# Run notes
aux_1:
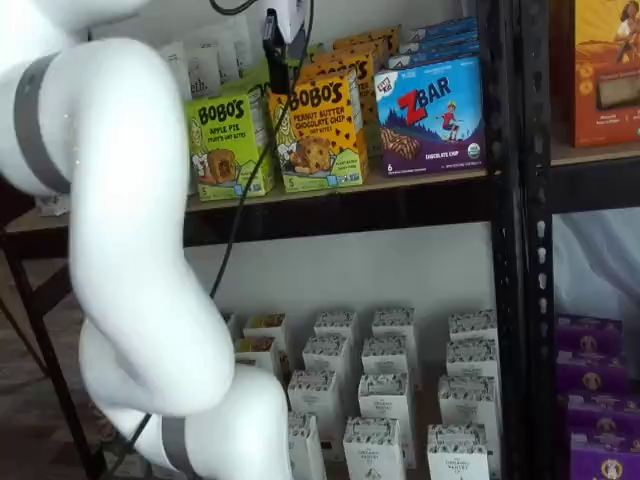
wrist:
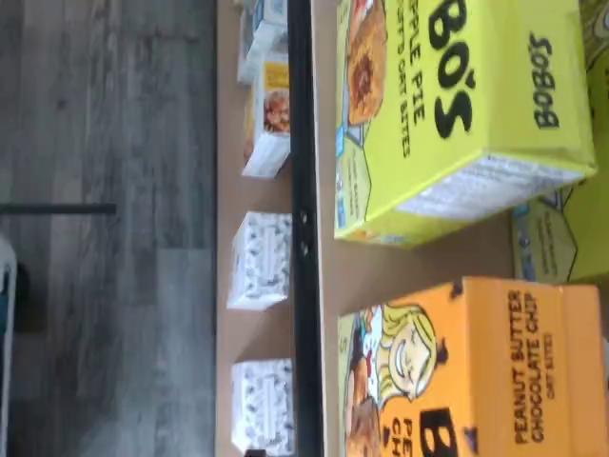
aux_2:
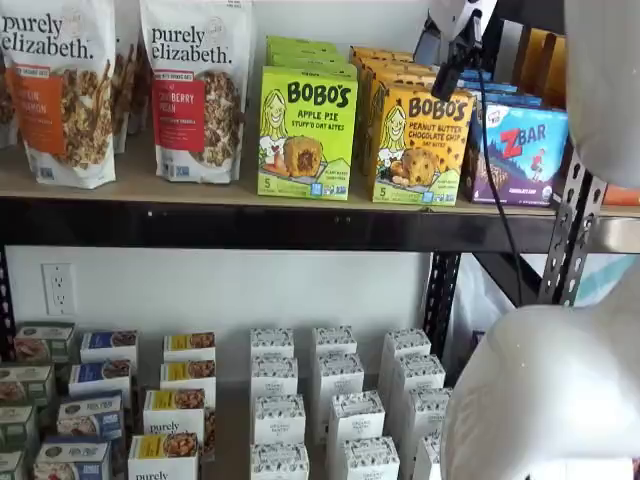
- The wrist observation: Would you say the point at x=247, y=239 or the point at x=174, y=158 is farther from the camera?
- the point at x=174, y=158
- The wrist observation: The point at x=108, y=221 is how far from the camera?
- approx. 101.2 cm
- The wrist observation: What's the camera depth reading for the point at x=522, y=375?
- approx. 17.9 cm
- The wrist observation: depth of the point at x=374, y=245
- approx. 33.8 cm
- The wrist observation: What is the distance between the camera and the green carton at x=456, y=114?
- approx. 21.4 cm
